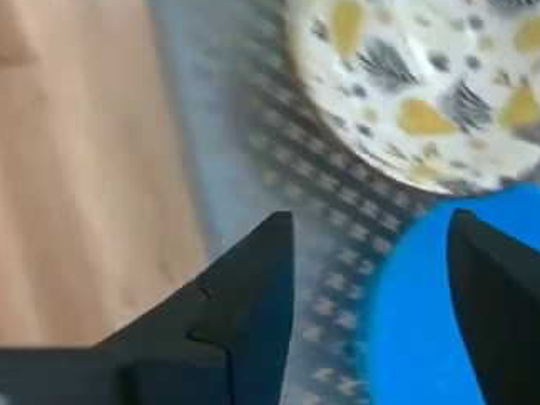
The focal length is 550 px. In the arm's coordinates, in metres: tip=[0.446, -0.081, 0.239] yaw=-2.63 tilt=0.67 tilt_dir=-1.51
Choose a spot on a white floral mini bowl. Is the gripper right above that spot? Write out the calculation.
White floral mini bowl: at (428, 41)
Going straight down, the gripper lands at: (206, 253)
Offset right in the image ≈ 0.072 m
Offset up in the image ≈ 0.090 m
Image right, in the arm's axes = (cos(yaw), sin(yaw)) = (cos(-2.63), sin(-2.63)) = (-0.872, -0.490)
Image up, in the arm's axes = (-sin(yaw), cos(yaw)) = (0.490, -0.872)
Move = offset right * image right + offset up * image up = 0.072 * (-0.872, -0.490) + 0.090 * (0.490, -0.872) = (-0.019, -0.114) m
Goal = tip + move = (0.446, -0.081) + (-0.019, -0.114) = (0.427, -0.195) m
Distance to move = sqrt((-0.019)^2 + (-0.114)^2) = 0.116 m
Lined up (within 0.02 m)? 0.116 >= 0.02, so no
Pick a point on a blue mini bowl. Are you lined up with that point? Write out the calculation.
Blue mini bowl: at (447, 392)
Going straight down, the gripper lands at: (206, 253)
Offset right in the image ≈ 0.072 m
Offset up in the image ≈ -0.053 m
Image right, in the arm's axes = (cos(yaw), sin(yaw)) = (cos(-2.63), sin(-2.63)) = (-0.872, -0.490)
Image up, in the arm's axes = (-sin(yaw), cos(yaw)) = (0.490, -0.872)
Move = offset right * image right + offset up * image up = 0.072 * (-0.872, -0.490) + (-0.053) * (0.490, -0.872) = (-0.089, 0.011) m
Goal = tip + move = (0.446, -0.081) + (-0.089, 0.011) = (0.357, -0.070) m
Distance to move = sqrt((-0.089)^2 + 0.011^2) = 0.090 m
Lined up (within 0.02 m)? 0.090 >= 0.02, so no
